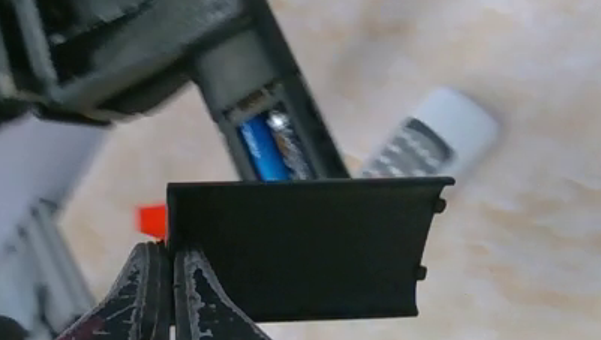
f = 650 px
### Estimate the distance from the camera to pixel x=212, y=178.
about 55.0 cm

### Can you tell how far pixel x=284, y=295 is from the camera?
about 15.4 cm

### Let me know the depth of pixel x=56, y=183.
about 75.3 cm

### Is the gap between the camera and pixel x=176, y=273 smaller than 17 cm? (Y/N)
Y

### What's the range from the camera to pixel x=567, y=289?
about 34.1 cm

### What's the distance from my viewpoint to pixel x=171, y=234?
about 14.2 cm

